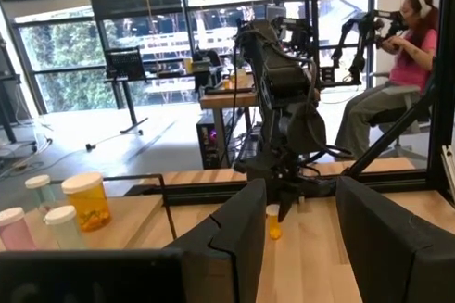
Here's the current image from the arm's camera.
> Could you work out how far sideways the hand needs to shift to line up with the pink bottle in centimetres?
About 29.0 cm to the left.
> Still short of the pink bottle after the jaws advance 27 cm straight ahead? Yes or no?
No
> Measure how far the pink bottle sits above or below the gripper's centerline in the wrist view. (in centimetres)
A correction of 13.6 cm down.
